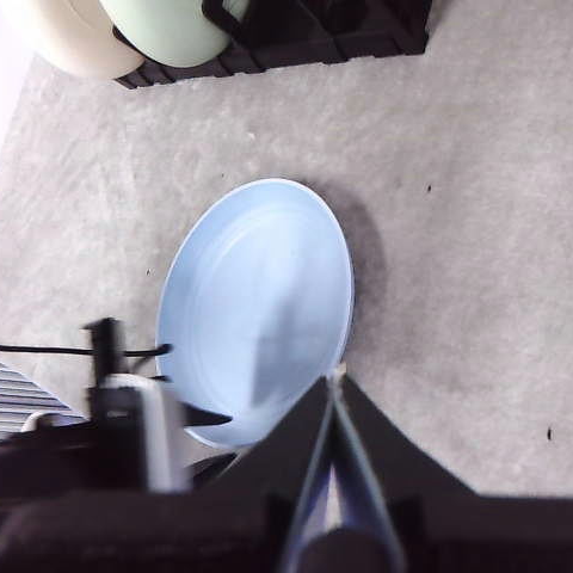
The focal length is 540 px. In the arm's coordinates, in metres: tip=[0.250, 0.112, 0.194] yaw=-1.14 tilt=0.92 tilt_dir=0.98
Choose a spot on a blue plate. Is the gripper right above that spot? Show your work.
Blue plate: pixel (258, 299)
Going straight down, the gripper lands at: (539, 448)
Offset right in the picture ≈ -0.202 m
Offset up in the picture ≈ 0.120 m
Picture right, in the arm's axes = (cos(yaw), sin(yaw)) = (cos(-1.14), sin(-1.14)) = (0.418, -0.909)
Picture up, in the arm's axes = (-sin(yaw), cos(yaw)) = (0.909, 0.418)
Move = offset right × picture right + offset up × picture up = -0.202 × (0.418, -0.909) + 0.120 × (0.909, 0.418) = (0.025, 0.234) m
Goal = tip + move = (0.250, 0.112) + (0.025, 0.234) = (0.275, 0.346) m
Length of the move = √(0.025² + 0.234²) = 0.235 m
Lined up (within 0.02 m)? 0.235 ≥ 0.02, so no
